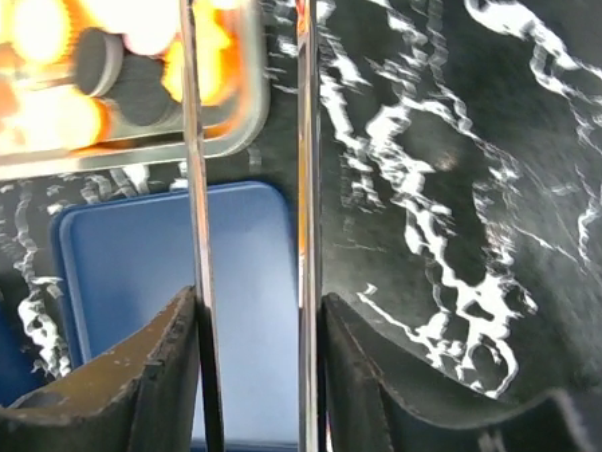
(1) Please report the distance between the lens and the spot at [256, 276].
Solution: 343 mm.
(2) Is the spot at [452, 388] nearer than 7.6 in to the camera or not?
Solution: Yes.
